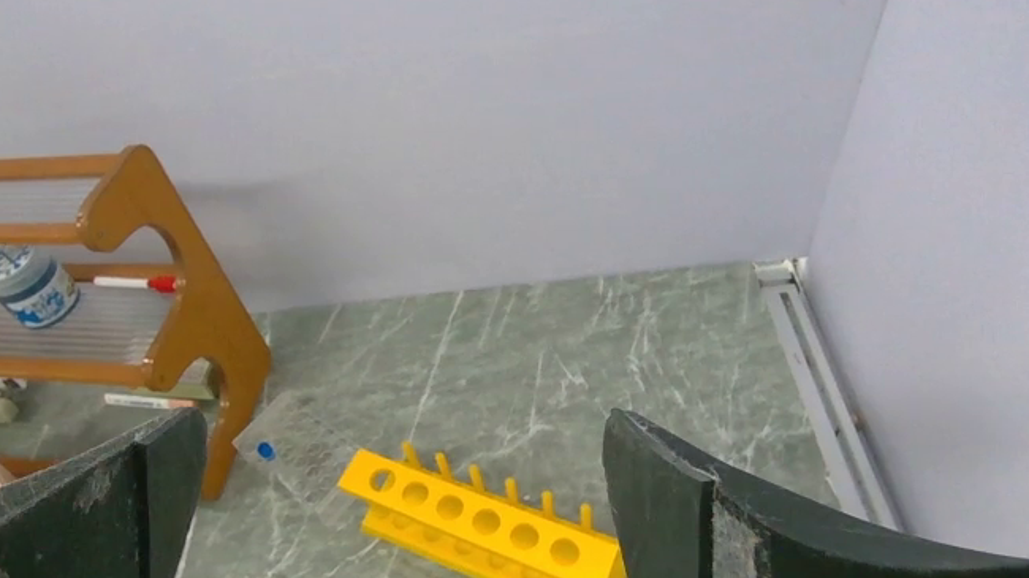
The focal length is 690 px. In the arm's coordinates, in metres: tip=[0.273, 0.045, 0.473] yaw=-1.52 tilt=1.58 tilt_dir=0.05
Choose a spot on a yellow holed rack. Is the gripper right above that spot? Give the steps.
Yellow holed rack: pixel (531, 553)
Where the gripper would land: below the image
Offset right in the image ≈ 0.016 m
Offset up in the image ≈ 0.130 m
Image right, in the arm's axes = (cos(yaw), sin(yaw)) = (cos(-1.52), sin(-1.52)) = (0.051, -0.999)
Image up, in the arm's axes = (-sin(yaw), cos(yaw)) = (0.999, 0.051)
Move = offset right · image right + offset up · image up = 0.016 · (0.051, -0.999) + 0.130 · (0.999, 0.051) = (0.131, -0.009) m
Goal = tip + move = (0.273, 0.045) + (0.131, -0.009) = (0.404, 0.036) m
Length of the move = √(0.131² + (-0.009)²) = 0.131 m
Lined up (within 0.02 m)? 0.131 ≥ 0.02, so no
